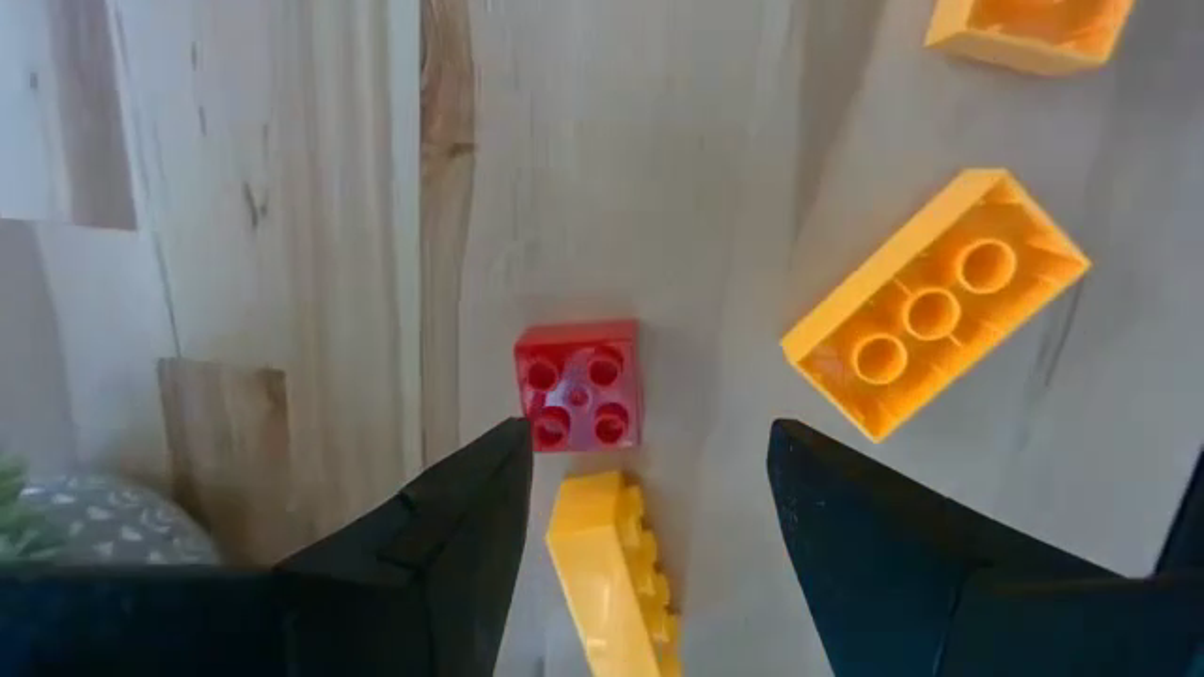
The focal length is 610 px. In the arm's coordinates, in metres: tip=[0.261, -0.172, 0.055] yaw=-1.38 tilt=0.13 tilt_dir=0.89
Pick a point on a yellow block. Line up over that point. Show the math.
Yellow block: pixel (612, 563)
Where the gripper would land: (663, 349)
Offset right in the image ≈ -0.012 m
Offset up in the image ≈ -0.053 m
Image right, in the arm's axes = (cos(yaw), sin(yaw)) = (cos(-1.38), sin(-1.38)) = (0.190, -0.982)
Image up, in the arm's axes = (-sin(yaw), cos(yaw)) = (0.982, 0.190)
Move = offset right · image right + offset up · image up = -0.012 · (0.190, -0.982) + (-0.053) · (0.982, 0.190) = (-0.054, 0.002) m
New position = tip + move = (0.261, -0.172) + (-0.054, 0.002) = (0.207, -0.170) m
Distance to move = √((-0.054)² + 0.002²) = 0.054 m
Lined up before moving (within 0.02 m)? 0.054 ≥ 0.02, so no
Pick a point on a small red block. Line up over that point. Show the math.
Small red block: pixel (578, 384)
Where the gripper would land: (663, 349)
Offset right in the image ≈ -0.022 m
Offset up in the image ≈ -0.005 m
Image right, in the arm's axes = (cos(yaw), sin(yaw)) = (cos(-1.38), sin(-1.38)) = (0.190, -0.982)
Image up, in the arm's axes = (-sin(yaw), cos(yaw)) = (0.982, 0.190)
Move = offset right · image right + offset up · image up = -0.022 · (0.190, -0.982) + (-0.005) · (0.982, 0.190) = (-0.009, 0.021) m
New position = tip + move = (0.261, -0.172) + (-0.009, 0.021) = (0.252, -0.151) m
Distance to move = √((-0.009)² + 0.021²) = 0.023 m
Lined up before moving (within 0.02 m)? 0.023 ≥ 0.02, so no
